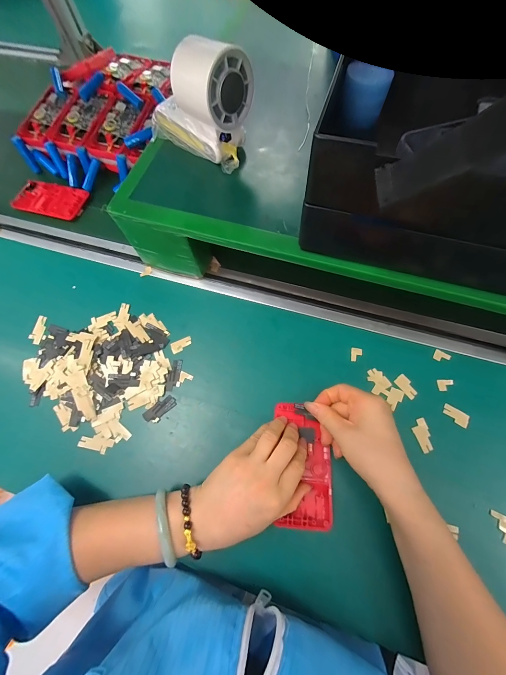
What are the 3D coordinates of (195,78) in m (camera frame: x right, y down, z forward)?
(-0.055, -0.250, 0.269)

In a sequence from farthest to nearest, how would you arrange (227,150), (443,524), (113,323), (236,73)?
1. (113,323)
2. (227,150)
3. (236,73)
4. (443,524)

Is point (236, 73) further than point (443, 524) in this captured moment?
Yes

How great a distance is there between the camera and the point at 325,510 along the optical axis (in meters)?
0.29

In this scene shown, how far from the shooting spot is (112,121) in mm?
441

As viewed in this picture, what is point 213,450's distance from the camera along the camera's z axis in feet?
1.04

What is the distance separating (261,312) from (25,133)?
490 mm

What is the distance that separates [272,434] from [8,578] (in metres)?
0.24

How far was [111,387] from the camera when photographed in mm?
343

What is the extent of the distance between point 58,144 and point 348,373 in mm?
559

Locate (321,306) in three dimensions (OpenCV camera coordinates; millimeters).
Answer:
(93, -42, 374)

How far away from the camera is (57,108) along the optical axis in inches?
18.16

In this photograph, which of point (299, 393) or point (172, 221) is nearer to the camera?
point (172, 221)

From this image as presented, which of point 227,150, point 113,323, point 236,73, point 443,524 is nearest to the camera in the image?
point 443,524

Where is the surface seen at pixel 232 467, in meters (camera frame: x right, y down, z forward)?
(-0.020, 0.122, 0.261)

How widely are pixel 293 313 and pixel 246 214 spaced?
13.7 centimetres

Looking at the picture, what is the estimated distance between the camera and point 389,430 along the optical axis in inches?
10.11

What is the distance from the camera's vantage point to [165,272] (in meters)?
0.40

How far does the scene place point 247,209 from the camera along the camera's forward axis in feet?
1.12

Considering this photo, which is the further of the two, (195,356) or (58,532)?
(195,356)

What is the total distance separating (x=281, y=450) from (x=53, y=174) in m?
0.56

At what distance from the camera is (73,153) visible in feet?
1.47

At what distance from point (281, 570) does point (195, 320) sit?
0.29 m
